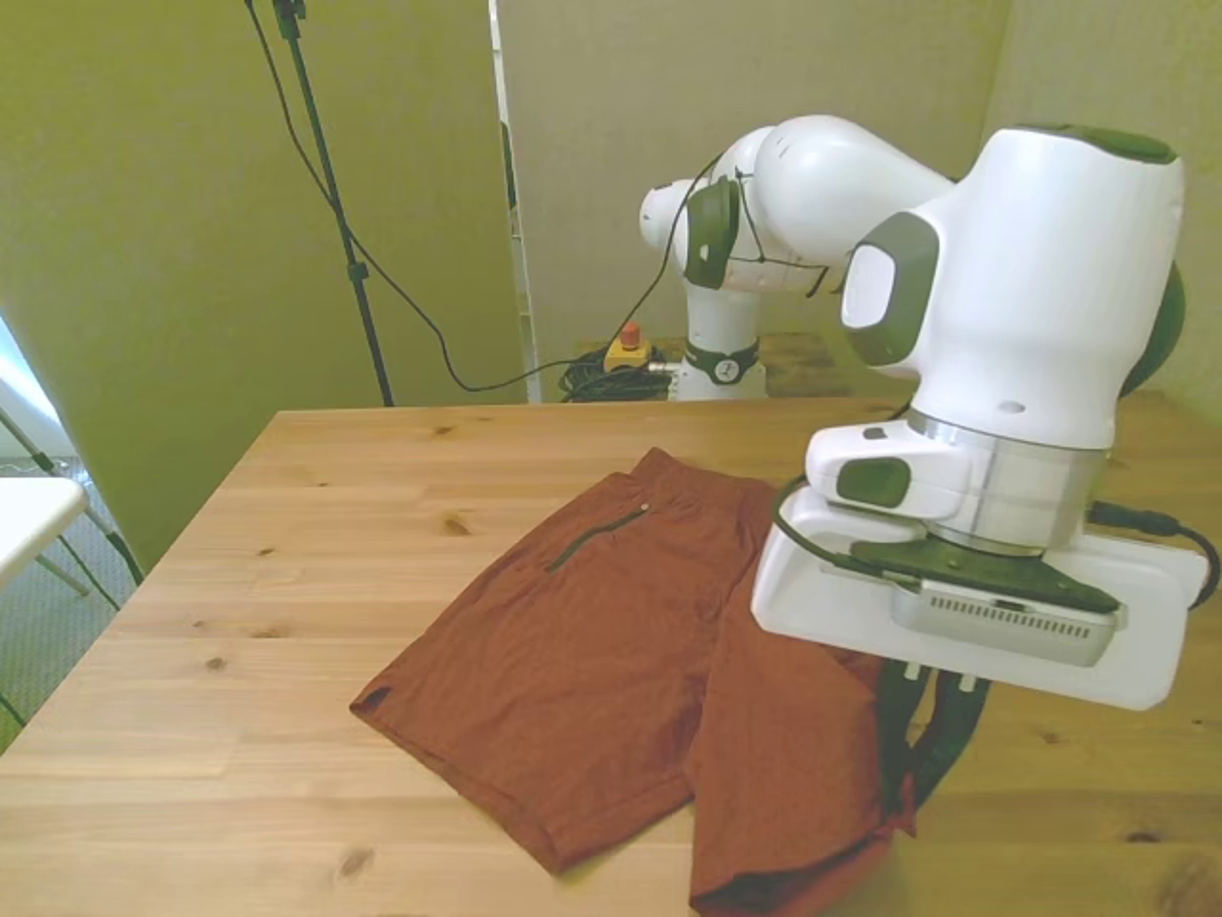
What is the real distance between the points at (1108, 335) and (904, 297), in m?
0.091
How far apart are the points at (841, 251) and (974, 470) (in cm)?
31.2
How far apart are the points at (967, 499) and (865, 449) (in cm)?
4.8
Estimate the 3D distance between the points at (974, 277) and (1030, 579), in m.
0.145
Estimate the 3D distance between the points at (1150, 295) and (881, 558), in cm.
15.8
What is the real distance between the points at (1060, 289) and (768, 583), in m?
0.182
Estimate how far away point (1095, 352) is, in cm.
30.9
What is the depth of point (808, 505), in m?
0.363
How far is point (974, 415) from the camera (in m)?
0.328
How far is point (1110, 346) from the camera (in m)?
0.309
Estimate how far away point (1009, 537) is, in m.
0.329
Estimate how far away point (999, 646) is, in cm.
36.5
